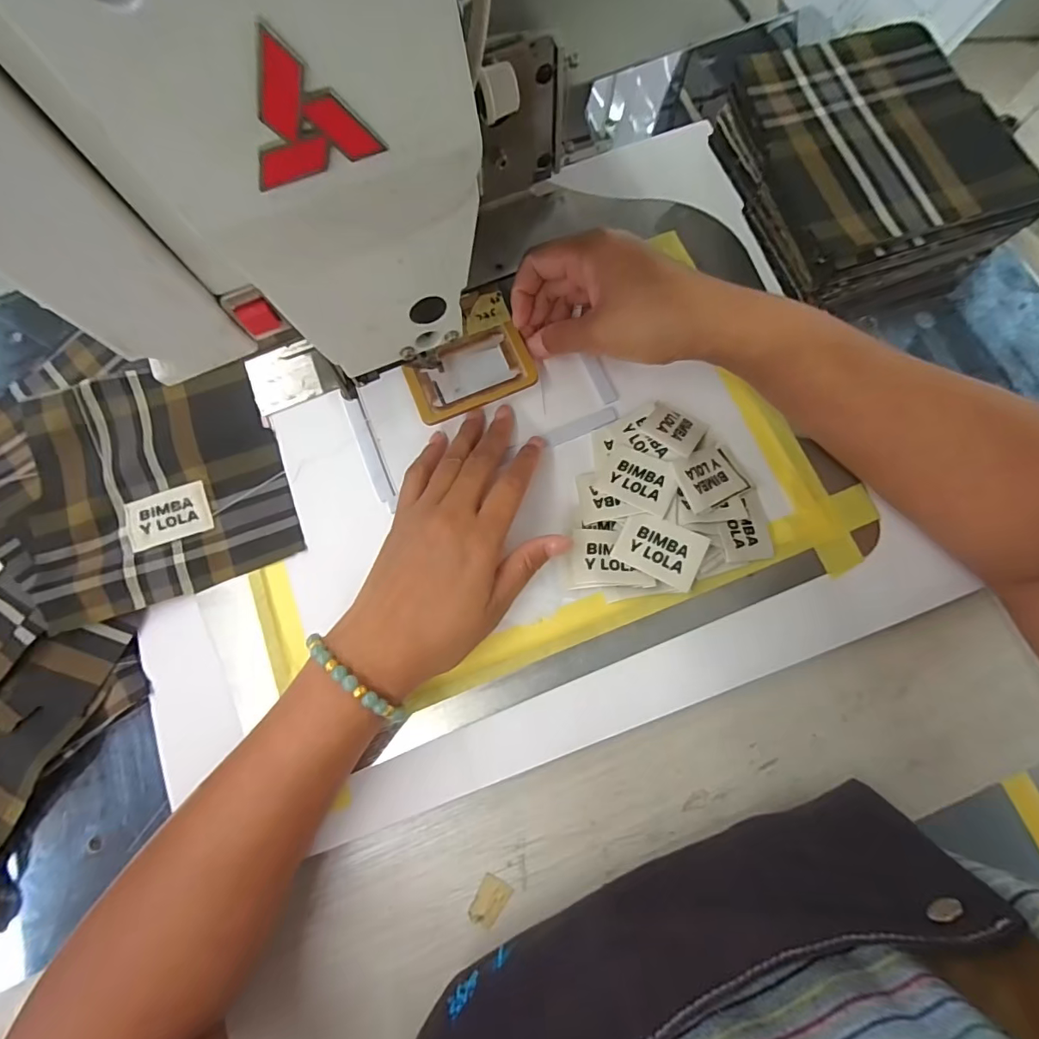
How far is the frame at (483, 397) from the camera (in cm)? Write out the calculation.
Endpoints: (412, 397), (528, 350)
Actual size: about 8.1 cm
Size in the image = sqrt((528 - 412)^2 + (397 - 350)^2) = 125 px
Focal length: about 490 px
Depth = focal length * actual size / size in the image = 490 * 8.1 / 125 = 31.8 cm
